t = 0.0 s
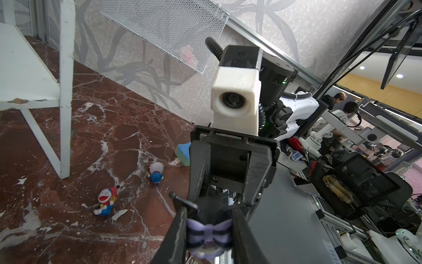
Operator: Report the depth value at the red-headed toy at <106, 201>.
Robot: 10.2 inches
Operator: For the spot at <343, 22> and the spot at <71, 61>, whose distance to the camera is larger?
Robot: The spot at <343, 22>
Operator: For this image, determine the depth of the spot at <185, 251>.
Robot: 2.4 inches
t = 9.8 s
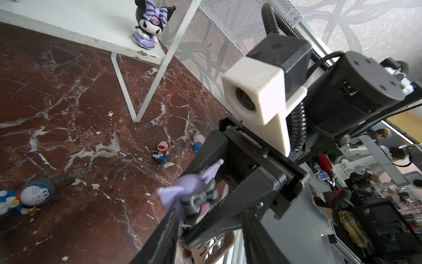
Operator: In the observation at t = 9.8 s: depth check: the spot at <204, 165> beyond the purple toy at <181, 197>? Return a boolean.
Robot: True
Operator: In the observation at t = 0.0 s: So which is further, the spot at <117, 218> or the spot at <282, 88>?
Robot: The spot at <117, 218>
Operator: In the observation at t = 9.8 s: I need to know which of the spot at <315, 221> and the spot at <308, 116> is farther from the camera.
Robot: The spot at <315, 221>
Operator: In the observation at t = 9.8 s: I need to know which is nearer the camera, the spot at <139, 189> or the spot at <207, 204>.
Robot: The spot at <207, 204>
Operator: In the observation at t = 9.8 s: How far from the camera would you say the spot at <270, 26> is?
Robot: 4.1 inches
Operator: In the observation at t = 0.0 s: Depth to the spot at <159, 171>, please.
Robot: 14.1 inches
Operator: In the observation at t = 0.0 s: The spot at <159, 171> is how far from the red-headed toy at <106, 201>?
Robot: 4.6 inches
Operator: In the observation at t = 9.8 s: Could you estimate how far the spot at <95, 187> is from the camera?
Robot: 9.1 inches
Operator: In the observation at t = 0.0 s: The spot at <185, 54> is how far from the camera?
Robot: 18.6 inches
